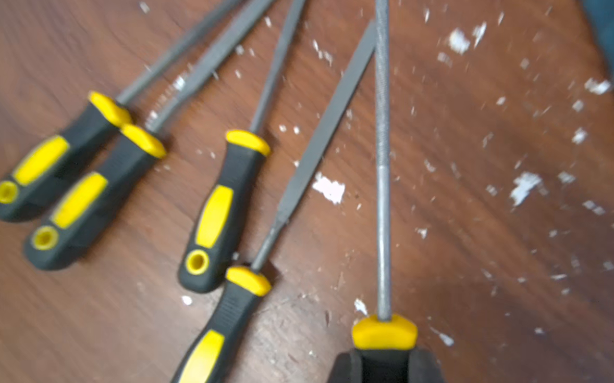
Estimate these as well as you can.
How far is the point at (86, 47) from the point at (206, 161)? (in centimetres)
approx 8.6 centimetres

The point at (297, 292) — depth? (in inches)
It's 6.0 inches away.

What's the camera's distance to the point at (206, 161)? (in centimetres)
It's 17.1 centimetres away.

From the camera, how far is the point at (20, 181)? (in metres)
About 0.167 metres from the camera.

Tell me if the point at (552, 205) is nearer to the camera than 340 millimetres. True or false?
True

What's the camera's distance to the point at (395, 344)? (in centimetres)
Somewhere near 8.3 centimetres.

